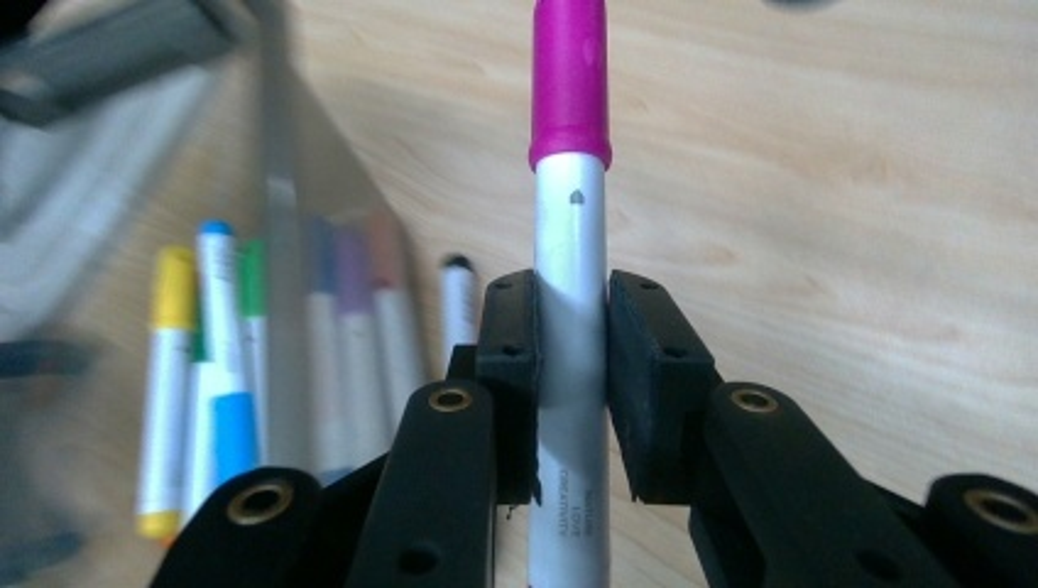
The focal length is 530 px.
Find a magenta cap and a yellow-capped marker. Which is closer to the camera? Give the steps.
Magenta cap: pixel (571, 89), depth ≈ 12.1 cm
Yellow-capped marker: pixel (160, 483), depth ≈ 22.5 cm
Depths: 12.1 < 22.5
Closer: magenta cap
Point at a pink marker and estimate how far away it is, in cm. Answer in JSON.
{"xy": [571, 153], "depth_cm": 11.8}
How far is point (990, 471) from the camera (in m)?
0.18
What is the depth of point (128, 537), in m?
0.25
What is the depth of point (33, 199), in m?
0.35
